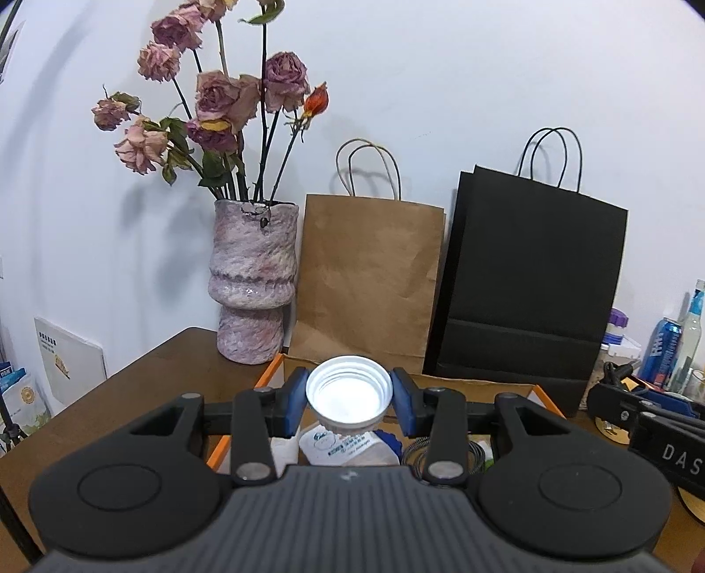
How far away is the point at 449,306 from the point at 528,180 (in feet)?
0.65

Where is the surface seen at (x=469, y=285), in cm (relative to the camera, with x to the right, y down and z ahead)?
(15.1, -1.1, 40.0)

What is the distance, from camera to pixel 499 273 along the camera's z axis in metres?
0.39

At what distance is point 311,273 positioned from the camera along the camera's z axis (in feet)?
1.62

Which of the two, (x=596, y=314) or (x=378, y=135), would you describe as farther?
(x=378, y=135)

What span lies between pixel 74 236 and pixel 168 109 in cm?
42.9

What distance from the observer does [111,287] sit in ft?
2.07

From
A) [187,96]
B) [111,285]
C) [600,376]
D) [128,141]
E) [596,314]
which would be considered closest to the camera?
[128,141]

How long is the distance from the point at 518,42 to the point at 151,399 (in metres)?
0.79

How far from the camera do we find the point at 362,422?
0.12 metres

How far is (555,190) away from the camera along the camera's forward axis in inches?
14.09

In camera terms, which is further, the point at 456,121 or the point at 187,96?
the point at 187,96

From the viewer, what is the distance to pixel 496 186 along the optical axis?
0.37 m

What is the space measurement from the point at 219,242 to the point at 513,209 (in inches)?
15.44

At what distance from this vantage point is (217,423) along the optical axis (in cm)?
9.3

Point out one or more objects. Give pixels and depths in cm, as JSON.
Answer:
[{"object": "white ribbed screw cap", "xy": [347, 399], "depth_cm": 12.7}, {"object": "black paper bag", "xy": [524, 290], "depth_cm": 39.0}, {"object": "white packet", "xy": [347, 447], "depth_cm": 26.6}, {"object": "orange cardboard box", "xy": [270, 373], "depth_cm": 33.2}, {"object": "brown paper bag", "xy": [368, 287], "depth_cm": 46.4}]

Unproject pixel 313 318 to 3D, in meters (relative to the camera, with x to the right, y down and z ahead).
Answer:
(-0.058, 0.036, 0.502)

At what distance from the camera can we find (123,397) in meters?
0.33
